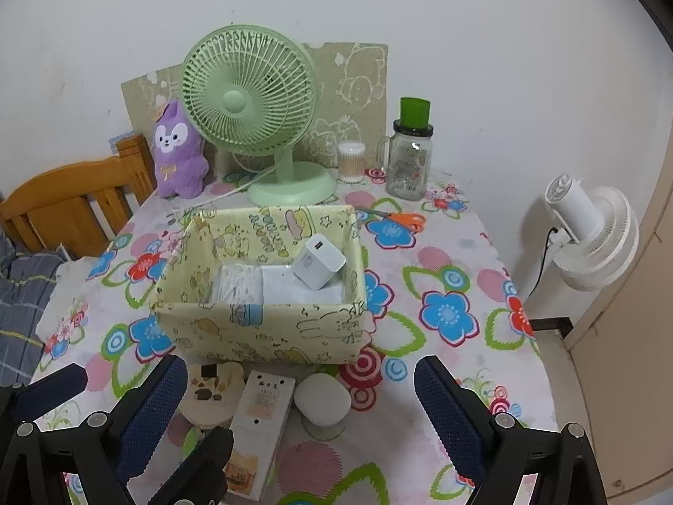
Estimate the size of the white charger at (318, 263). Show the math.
Actual span ~ 4.5 cm
Opposite edges: (302, 248), (332, 276)
Span in pixels = sqrt((332 - 302)**2 + (276 - 248)**2) = 41 px
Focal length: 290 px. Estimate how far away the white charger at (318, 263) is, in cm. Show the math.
Depth = focal length * actual span / span in pixels = 290 * 4.5 / 41 = 31.8 cm
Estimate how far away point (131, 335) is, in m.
0.340
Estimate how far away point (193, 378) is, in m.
0.283
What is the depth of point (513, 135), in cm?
48.7
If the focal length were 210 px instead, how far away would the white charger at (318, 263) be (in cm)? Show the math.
Depth = focal length * actual span / span in pixels = 210 * 4.5 / 41 = 23.0 cm
